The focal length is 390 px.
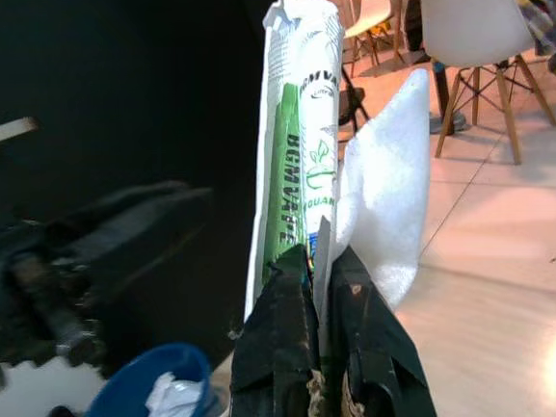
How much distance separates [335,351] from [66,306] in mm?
111

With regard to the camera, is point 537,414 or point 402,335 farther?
point 537,414

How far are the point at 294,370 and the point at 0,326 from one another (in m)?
0.12

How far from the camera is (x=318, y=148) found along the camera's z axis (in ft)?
0.34

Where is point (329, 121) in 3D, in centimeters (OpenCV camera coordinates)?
(1.4, -2.3, 10.7)

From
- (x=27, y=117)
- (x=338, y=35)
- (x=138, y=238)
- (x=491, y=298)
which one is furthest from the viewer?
(x=491, y=298)

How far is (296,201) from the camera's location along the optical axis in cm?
10.9

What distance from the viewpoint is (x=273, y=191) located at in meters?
0.12

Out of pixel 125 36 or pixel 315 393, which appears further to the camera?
pixel 125 36

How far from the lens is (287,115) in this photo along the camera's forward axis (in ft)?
0.40

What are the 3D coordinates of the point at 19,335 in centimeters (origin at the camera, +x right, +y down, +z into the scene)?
(-9.1, 4.5, 13.7)

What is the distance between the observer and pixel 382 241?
99mm

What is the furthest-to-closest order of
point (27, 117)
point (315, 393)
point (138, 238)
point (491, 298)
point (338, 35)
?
point (491, 298) > point (27, 117) > point (138, 238) > point (338, 35) > point (315, 393)

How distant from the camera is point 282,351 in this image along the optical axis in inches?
2.56

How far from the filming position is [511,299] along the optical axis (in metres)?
0.96

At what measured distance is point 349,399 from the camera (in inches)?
2.56

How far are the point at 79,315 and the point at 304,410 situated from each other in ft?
0.36

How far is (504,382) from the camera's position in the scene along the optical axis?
0.83m

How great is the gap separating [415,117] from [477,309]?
1.03 meters

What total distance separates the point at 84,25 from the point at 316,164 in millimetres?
886

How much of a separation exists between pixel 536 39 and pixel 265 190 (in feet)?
4.88

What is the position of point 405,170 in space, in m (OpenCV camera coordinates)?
(0.033, -0.010, 0.101)

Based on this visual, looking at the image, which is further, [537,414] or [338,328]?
[537,414]
